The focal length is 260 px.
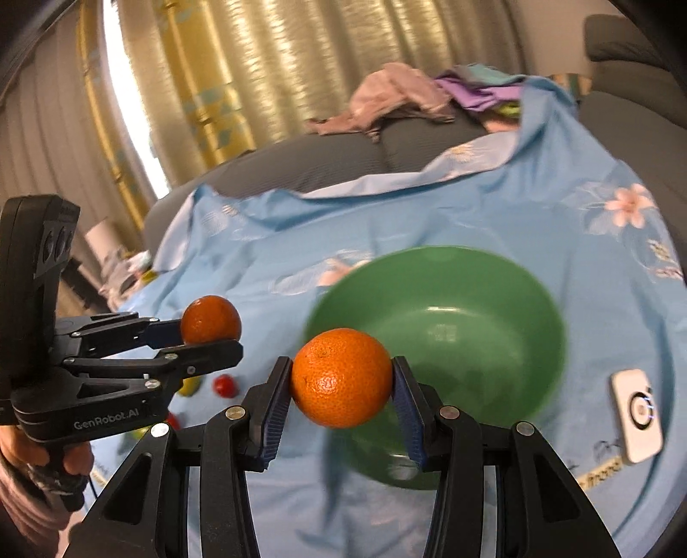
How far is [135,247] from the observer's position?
1087 millimetres

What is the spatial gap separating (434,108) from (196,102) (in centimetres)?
90.1

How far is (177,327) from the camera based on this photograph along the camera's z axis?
0.16 m

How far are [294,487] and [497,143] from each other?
26.18 inches

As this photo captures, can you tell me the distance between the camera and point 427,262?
26.1 centimetres

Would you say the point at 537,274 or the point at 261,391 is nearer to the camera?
the point at 261,391

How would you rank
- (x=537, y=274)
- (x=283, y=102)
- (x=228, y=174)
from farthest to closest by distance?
(x=283, y=102) > (x=228, y=174) > (x=537, y=274)

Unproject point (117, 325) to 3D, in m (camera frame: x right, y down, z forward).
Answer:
(-0.150, 0.021, 0.128)

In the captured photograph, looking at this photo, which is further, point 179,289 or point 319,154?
point 319,154

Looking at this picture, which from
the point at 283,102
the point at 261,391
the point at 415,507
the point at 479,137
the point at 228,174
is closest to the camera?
the point at 261,391

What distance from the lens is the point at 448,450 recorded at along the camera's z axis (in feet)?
0.20

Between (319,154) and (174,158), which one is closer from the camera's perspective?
(319,154)

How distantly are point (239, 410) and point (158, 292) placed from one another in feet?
1.98

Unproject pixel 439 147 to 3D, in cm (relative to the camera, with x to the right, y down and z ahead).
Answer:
(22.5, -33.9, 51.5)

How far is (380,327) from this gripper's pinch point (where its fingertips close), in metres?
0.15

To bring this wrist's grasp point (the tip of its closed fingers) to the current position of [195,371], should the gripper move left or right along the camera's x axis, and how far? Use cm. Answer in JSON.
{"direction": "left", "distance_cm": 7.9}

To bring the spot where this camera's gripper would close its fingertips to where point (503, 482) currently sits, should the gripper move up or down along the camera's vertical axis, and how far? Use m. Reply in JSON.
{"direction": "down", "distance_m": 0.019}

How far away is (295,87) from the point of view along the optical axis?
79.8 cm

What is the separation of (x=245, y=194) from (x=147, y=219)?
402mm

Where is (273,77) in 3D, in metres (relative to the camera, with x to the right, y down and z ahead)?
(-0.269, -0.847, 0.746)

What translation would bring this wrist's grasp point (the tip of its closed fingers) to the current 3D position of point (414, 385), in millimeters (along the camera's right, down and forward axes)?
(26, -2, -35)

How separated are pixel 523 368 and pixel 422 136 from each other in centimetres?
55.5

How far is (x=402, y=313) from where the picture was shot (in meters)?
0.28

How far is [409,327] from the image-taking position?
0.27 m

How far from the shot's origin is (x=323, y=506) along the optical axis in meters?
0.14

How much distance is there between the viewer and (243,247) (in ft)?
1.83

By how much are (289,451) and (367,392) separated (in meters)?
0.13
